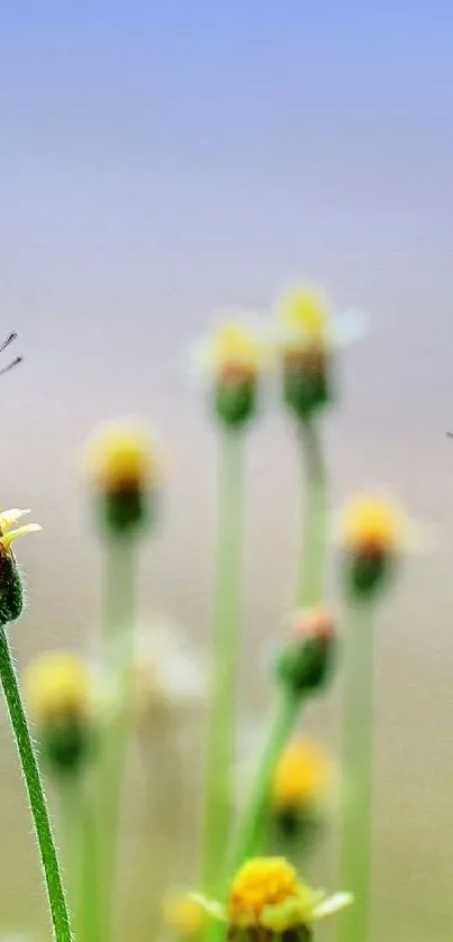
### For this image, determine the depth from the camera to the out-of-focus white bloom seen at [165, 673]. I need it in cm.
approx. 26.3 cm

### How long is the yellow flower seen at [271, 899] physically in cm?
approx. 1.4 cm

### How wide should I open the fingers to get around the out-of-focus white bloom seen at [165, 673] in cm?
approx. 1.1 cm

